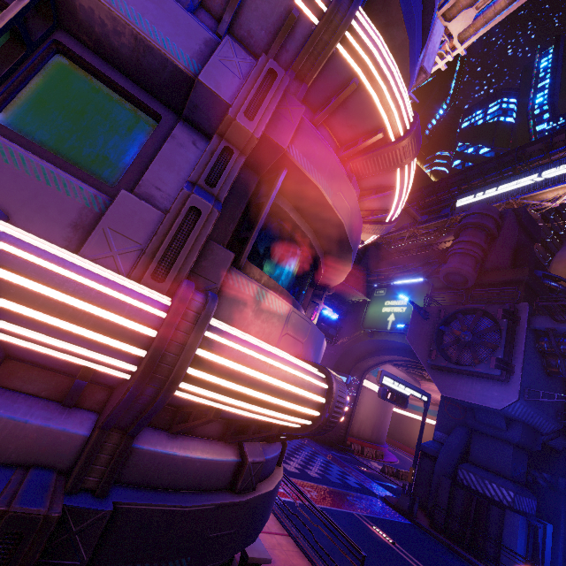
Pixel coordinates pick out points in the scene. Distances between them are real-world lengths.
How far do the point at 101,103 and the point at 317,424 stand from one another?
4.52m

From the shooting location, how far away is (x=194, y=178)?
2.89m

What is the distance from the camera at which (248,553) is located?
6332 mm

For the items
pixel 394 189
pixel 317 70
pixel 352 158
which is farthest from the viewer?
pixel 394 189

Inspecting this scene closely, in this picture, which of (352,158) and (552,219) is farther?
(552,219)

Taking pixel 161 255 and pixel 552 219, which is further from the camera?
pixel 552 219

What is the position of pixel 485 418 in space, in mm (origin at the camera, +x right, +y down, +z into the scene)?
(12373, 8312, 17328)

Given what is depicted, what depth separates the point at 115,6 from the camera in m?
2.80

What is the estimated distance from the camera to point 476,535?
15.0 meters

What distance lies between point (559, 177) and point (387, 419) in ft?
132

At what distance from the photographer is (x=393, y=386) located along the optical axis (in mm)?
18000

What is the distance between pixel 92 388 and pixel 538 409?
21.3 m

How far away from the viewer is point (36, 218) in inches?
92.5

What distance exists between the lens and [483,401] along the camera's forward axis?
51.5ft

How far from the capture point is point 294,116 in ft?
11.8

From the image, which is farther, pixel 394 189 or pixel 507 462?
pixel 507 462

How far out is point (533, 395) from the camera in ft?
50.9

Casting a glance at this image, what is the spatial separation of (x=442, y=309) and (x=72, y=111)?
69.3 feet

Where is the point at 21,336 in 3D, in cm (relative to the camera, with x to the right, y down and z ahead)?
(-179, 37, 194)

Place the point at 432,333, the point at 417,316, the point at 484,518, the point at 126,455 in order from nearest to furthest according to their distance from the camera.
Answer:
the point at 126,455 → the point at 484,518 → the point at 432,333 → the point at 417,316

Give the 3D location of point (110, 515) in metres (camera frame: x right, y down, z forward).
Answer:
(-1.46, 1.98, 2.41)

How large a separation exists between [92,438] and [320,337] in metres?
3.18

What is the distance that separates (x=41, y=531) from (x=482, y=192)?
57.5m
